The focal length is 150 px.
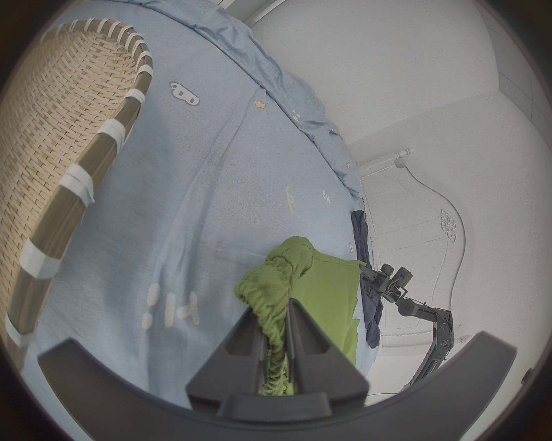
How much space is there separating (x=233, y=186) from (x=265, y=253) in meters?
0.091

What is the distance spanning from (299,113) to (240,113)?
0.926ft

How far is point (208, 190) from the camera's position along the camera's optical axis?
0.476 feet

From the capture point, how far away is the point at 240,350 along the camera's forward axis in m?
0.048

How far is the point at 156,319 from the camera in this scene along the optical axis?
77 millimetres

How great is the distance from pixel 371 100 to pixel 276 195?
1.657 meters

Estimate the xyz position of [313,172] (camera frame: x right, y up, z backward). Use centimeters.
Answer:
(10.4, 13.4, -39.7)

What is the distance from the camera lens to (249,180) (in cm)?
19.7

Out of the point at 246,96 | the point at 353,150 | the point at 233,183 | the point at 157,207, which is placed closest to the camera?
the point at 157,207

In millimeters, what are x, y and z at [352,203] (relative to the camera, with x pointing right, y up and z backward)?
(397, 90, -724)

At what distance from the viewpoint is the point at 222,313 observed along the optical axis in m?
0.119

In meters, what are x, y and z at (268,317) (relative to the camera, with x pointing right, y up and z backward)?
(-0.003, -0.047, -0.065)

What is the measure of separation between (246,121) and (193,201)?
0.612 feet

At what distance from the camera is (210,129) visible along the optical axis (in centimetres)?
16.6

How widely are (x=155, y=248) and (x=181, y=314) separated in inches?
2.21

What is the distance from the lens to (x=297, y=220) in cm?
26.2

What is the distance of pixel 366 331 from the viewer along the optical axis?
466 mm

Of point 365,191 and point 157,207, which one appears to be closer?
point 157,207

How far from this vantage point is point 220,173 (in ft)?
0.534

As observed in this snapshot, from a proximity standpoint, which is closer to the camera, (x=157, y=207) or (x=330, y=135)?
(x=157, y=207)

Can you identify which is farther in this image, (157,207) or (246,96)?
(246,96)

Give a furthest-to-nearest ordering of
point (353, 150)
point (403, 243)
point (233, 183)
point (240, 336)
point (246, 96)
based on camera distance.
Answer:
point (353, 150) > point (403, 243) > point (246, 96) > point (233, 183) > point (240, 336)

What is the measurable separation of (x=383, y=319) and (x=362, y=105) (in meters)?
1.806
